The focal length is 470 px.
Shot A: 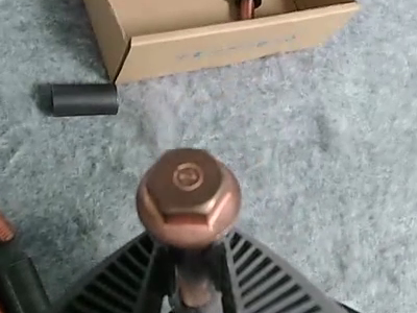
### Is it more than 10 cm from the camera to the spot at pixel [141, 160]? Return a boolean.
true

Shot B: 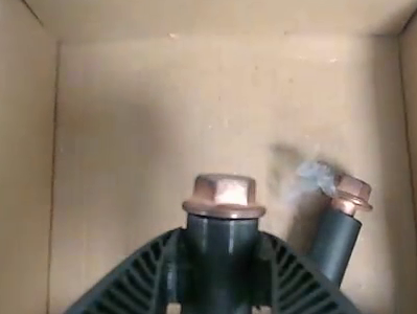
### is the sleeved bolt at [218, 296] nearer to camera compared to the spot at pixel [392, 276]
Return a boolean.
true

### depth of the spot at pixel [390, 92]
Approximately 20.7 cm.

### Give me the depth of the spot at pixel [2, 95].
About 17.2 cm from the camera.

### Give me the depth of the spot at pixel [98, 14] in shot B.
20.0 cm from the camera.

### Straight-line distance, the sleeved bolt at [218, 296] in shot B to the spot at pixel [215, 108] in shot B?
Best guess: 11.1 cm.

